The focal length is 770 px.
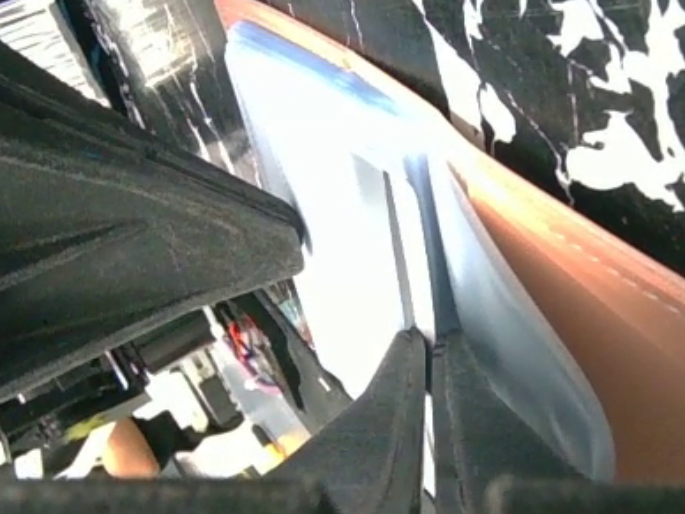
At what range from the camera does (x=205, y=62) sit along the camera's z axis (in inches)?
9.58

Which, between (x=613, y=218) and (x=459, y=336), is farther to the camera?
(x=459, y=336)

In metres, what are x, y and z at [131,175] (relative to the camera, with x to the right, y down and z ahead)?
(-0.039, -0.015, 0.151)

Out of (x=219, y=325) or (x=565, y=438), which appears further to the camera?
(x=219, y=325)

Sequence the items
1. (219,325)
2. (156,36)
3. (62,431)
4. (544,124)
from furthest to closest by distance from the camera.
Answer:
(219,325), (62,431), (156,36), (544,124)

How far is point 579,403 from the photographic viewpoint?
105 millimetres

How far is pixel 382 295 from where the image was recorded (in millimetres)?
155

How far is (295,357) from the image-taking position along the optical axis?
41.4cm

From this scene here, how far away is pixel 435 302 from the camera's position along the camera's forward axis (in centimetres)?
13.2

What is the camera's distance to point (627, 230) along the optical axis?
0.306 feet

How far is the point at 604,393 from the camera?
0.346 feet

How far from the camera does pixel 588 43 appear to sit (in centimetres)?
8.2

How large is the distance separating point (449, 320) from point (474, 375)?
0.02 m

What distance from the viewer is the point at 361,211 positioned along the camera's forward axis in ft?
0.48

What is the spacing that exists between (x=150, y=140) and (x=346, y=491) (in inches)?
4.42

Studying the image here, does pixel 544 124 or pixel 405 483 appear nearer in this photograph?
pixel 405 483

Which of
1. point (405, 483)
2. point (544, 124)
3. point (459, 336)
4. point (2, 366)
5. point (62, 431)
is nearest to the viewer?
point (405, 483)

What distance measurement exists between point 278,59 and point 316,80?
0.02 metres

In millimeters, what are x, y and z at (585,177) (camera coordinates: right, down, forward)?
(31, -10, 95)

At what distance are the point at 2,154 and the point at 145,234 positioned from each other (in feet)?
0.10

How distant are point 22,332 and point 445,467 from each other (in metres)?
0.11

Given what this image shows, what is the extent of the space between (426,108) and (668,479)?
66mm

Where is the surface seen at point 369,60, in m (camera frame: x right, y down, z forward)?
(0.005, -0.035, 0.136)
